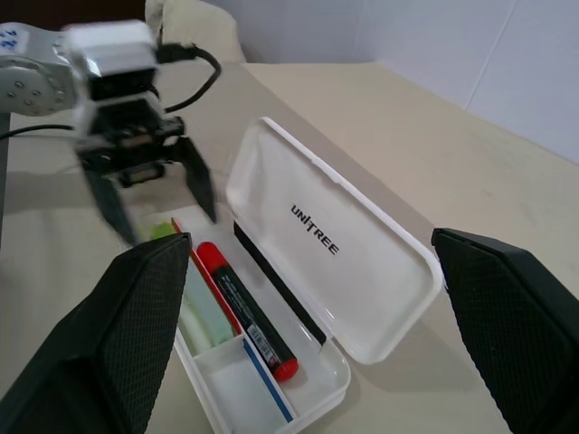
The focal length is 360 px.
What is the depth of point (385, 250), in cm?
20.7
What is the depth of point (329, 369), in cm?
23.1
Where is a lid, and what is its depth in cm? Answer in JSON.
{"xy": [356, 270], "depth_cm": 22.7}
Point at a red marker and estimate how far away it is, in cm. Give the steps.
Location: (276, 354)
Edges: (236, 317), (256, 304)
Span in pixels = sqrt((256 - 236)^2 + (317 - 304)^2) = 24 px
Physical span: about 1.6 cm
Depth = focal length * physical span / span in pixels = 360 * 1.6 / 24 = 24.0 cm
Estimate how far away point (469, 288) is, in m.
0.083
